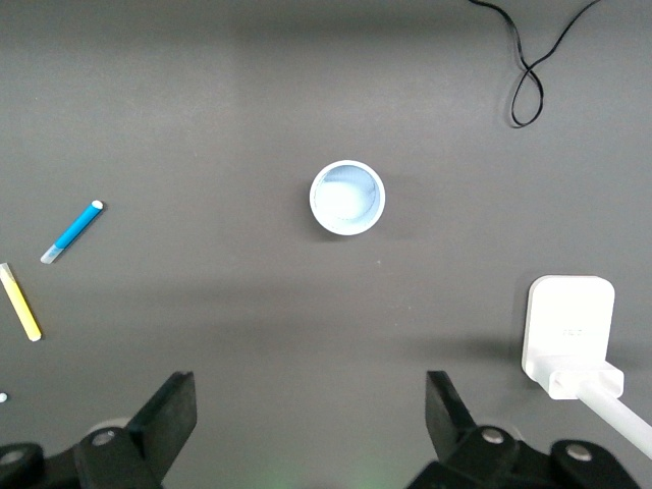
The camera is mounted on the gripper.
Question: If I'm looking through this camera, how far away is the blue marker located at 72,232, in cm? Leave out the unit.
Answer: 59.0

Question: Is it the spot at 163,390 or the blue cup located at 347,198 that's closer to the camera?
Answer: spot at 163,390

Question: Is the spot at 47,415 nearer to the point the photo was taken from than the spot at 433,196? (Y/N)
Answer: N.

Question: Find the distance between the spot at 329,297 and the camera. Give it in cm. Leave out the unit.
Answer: 60.7

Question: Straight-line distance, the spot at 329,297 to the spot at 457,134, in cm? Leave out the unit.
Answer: 30.2

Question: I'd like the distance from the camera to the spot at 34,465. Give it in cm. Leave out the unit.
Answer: 9.9

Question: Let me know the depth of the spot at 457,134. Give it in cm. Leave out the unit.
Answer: 55.1

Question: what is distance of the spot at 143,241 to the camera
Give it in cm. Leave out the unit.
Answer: 59.9

